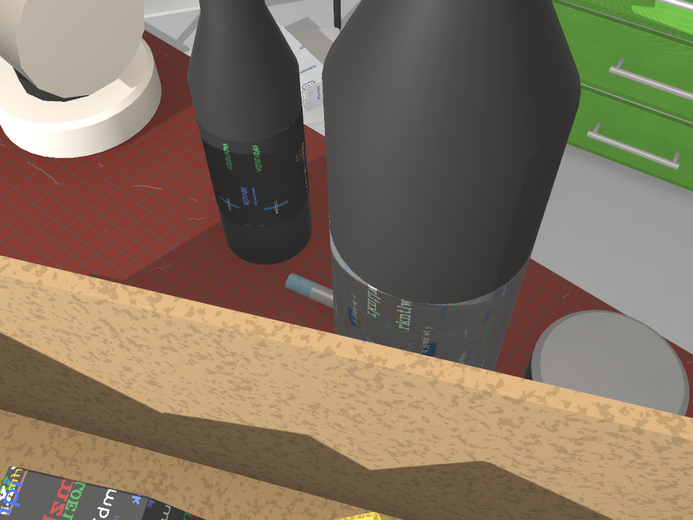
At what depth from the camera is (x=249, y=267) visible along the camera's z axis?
493mm

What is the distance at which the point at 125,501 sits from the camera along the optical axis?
0.290m

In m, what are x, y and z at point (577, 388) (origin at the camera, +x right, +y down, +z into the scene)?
(0.124, 0.069, 0.401)

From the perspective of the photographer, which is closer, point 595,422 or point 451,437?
point 595,422

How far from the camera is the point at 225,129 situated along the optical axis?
39.5 cm

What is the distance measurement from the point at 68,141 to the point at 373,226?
13.72 inches

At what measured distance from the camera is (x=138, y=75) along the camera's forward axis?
0.553 meters

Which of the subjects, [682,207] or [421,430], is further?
[682,207]

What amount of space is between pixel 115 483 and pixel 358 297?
0.193m

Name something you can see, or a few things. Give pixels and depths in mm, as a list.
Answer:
- battery [310,289]: 471 mm

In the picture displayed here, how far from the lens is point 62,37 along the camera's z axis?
47.9 centimetres

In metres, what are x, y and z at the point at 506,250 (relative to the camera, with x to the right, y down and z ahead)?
(0.059, -0.003, 0.274)

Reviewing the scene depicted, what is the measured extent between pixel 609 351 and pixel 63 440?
311 millimetres

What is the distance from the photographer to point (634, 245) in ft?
4.319

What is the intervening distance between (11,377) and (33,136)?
21.9 cm

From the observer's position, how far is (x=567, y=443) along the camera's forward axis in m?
0.270

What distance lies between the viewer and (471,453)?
300mm

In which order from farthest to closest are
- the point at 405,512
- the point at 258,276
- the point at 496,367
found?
the point at 258,276 → the point at 496,367 → the point at 405,512
